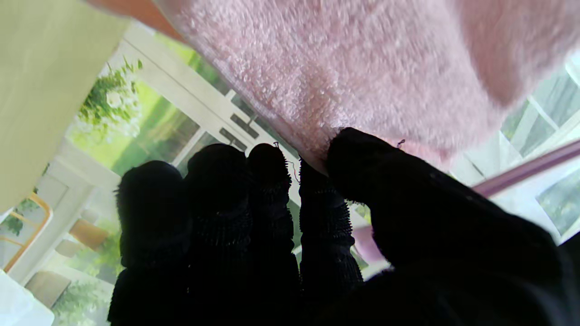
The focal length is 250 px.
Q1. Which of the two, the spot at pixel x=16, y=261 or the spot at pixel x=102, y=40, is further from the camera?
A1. spot at pixel x=16, y=261

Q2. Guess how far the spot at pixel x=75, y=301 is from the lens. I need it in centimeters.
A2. 68.0

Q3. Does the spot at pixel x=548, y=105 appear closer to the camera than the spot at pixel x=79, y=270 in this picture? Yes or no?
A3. yes

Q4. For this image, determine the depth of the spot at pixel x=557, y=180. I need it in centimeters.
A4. 60.0

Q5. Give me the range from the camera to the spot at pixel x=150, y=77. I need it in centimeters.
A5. 50.6

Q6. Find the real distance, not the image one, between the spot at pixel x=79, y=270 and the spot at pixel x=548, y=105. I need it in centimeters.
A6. 119.7

